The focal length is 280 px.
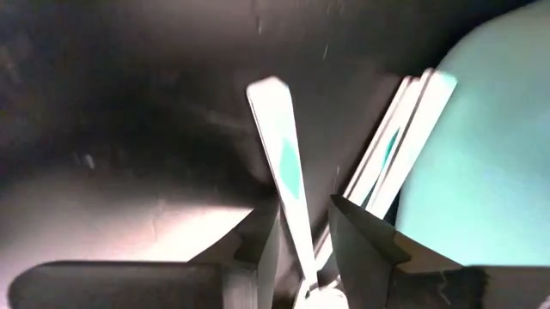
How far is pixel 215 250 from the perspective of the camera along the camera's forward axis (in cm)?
6.3

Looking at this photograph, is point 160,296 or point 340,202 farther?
point 340,202

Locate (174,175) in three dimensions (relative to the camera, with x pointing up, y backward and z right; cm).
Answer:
(-0.5, -8.2, -3.0)

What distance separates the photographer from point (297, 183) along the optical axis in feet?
0.352

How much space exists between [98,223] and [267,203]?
0.050 metres

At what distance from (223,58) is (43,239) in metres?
0.065

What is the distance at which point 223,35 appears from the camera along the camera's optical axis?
0.072 metres

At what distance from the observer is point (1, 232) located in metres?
0.064

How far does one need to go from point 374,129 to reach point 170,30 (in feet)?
0.301

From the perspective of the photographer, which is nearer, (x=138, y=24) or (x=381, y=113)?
(x=138, y=24)

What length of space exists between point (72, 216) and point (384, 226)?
3.27 inches

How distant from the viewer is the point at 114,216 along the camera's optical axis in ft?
0.255

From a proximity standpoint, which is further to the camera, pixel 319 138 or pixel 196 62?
pixel 319 138

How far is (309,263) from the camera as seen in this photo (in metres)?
0.130

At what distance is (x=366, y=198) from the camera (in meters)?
0.132

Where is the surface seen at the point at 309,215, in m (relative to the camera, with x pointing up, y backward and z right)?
(-0.027, -0.126, 0.015)

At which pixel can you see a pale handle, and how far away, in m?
(283, 163), 0.100 m

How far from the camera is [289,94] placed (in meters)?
0.091
